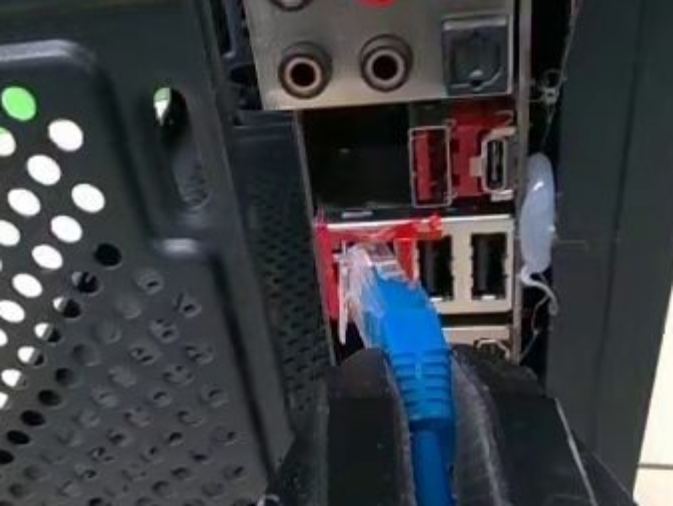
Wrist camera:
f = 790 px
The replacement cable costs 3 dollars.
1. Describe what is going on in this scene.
A gripper is holding a blue cable with a clear plastic plug up to the connectors on the back of a computer. Round audio jacks and several rectangular sockets are in view, some of them with red parts. A black panel with many holes is on the left.
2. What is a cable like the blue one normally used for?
It is normally used to connect a computer to a wired network.
3. Which sits closer to the camera, the point at x=212, y=109 or the point at x=176, y=355, in this frame?
point at x=212, y=109
4. Let me know the depth of the point @ x=382, y=249. [centimetres] Number only.
13.0
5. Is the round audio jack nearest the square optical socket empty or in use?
Empty
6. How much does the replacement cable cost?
The replacement cable costs 3 dollars.
7. I'd like to know the distance between the point at x=212, y=109 and the point @ x=382, y=249. [centimetres] Number only.
3.5
8. does the point at x=80, y=169 sit closer to the lens than the point at x=48, y=341 does
Write 1 for yes and 0 for no.
1
